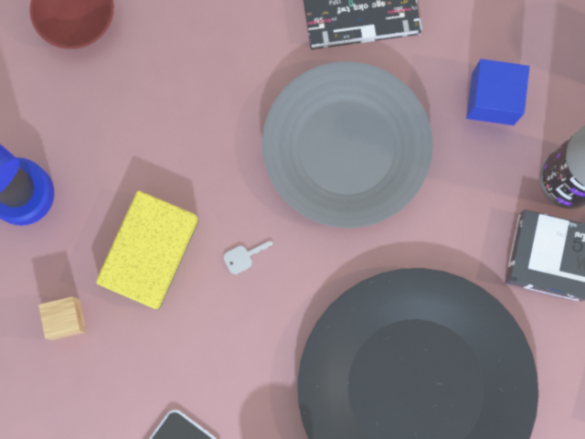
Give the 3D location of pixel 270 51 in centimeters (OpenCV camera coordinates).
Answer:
(-2.5, -18.9, 116.4)

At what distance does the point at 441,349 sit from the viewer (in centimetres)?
111.0

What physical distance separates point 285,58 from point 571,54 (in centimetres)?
32.3

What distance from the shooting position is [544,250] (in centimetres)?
110.3

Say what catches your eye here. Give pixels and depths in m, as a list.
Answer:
- cube (62, 318): 1.081 m
- plate (347, 144): 1.144 m

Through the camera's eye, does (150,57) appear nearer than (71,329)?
No

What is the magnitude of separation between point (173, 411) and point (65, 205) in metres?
0.254

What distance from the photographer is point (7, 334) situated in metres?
1.114

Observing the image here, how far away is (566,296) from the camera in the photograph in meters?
1.113

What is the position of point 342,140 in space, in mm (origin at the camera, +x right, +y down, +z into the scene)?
(55, -88, 1145)

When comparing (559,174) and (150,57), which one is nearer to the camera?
(559,174)

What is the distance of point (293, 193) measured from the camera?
1.122m

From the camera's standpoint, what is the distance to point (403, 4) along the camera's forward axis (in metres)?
1.155

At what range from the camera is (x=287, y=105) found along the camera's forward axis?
3.733 ft

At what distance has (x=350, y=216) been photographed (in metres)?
1.119

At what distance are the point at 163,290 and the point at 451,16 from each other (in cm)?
44.7

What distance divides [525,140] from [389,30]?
19.4 cm
